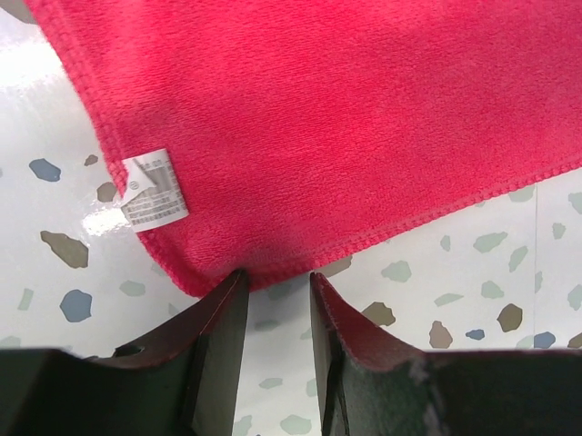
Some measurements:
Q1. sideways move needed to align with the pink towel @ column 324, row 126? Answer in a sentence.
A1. The horizontal offset in the image from the tool tip to the pink towel is 18 millimetres right.

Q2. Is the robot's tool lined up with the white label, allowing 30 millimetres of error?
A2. no

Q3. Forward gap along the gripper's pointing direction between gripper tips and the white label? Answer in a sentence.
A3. Along where the gripper points, the separation between its tips and the white label is 9 millimetres.

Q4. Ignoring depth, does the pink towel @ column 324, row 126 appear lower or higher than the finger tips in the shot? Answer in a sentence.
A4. The pink towel @ column 324, row 126 is higher in the shot.

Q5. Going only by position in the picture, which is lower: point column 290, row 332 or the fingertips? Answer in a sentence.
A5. In the picture, point column 290, row 332 appears lower than the fingertips.

